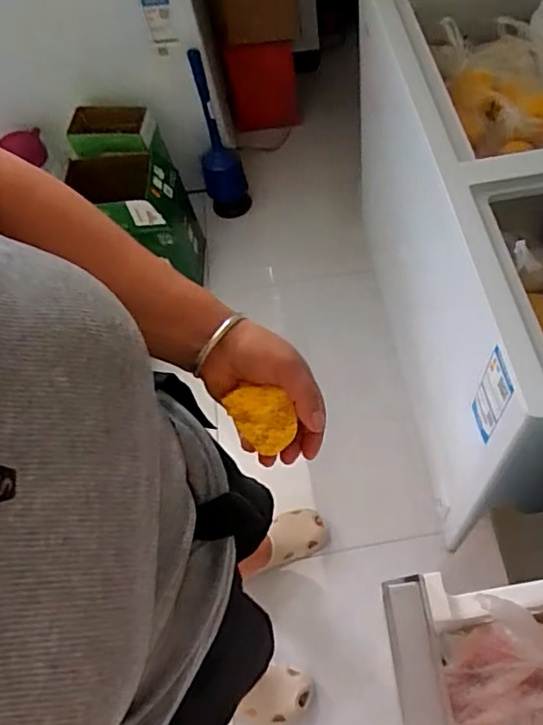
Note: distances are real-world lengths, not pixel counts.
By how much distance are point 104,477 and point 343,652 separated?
1149 mm

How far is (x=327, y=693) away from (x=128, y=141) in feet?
4.660

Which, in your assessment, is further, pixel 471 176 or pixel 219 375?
pixel 471 176

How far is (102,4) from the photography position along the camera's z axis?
142.5 cm

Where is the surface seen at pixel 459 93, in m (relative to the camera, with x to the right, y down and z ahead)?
(0.361, -0.507, 1.006)

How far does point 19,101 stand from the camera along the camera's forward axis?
154.4 centimetres

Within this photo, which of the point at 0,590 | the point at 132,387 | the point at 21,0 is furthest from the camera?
the point at 21,0

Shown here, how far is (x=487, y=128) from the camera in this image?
3.428 feet

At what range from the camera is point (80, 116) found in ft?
5.160

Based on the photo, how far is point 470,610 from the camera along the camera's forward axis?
1.084ft

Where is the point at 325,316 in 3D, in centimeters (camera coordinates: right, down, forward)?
(18.8, -15.0, 177.2)

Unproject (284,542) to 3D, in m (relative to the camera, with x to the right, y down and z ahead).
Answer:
(0.044, 0.413, 1.304)

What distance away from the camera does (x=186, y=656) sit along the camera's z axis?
41.2 centimetres

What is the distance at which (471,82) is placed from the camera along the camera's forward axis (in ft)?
3.259

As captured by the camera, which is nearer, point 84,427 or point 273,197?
point 84,427

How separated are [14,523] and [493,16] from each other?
136.1 centimetres

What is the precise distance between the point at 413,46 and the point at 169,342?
2.853 feet

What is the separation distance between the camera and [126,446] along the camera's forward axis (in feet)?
0.942

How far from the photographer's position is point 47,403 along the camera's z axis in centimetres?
26.5

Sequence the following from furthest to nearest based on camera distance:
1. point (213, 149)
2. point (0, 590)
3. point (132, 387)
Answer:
point (213, 149) > point (132, 387) > point (0, 590)

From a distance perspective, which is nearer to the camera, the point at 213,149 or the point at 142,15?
the point at 142,15

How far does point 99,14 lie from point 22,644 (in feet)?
5.145

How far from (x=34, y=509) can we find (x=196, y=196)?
1718 mm
